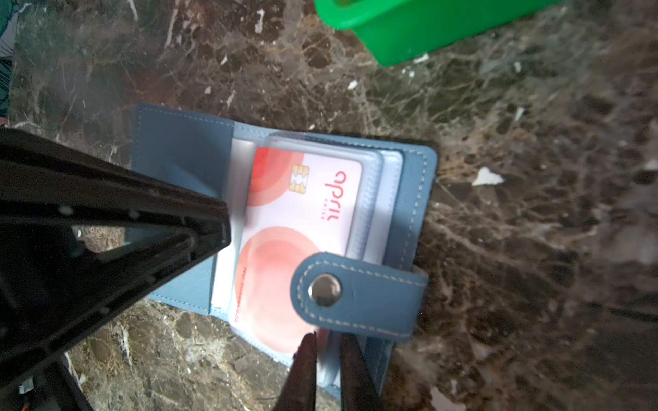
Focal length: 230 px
With the credit card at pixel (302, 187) as the reference, the green tray at pixel (401, 29) lies to the right in the picture.
Considering only the image's vertical axis, the way the green tray at pixel (401, 29) lies from the credit card is up.
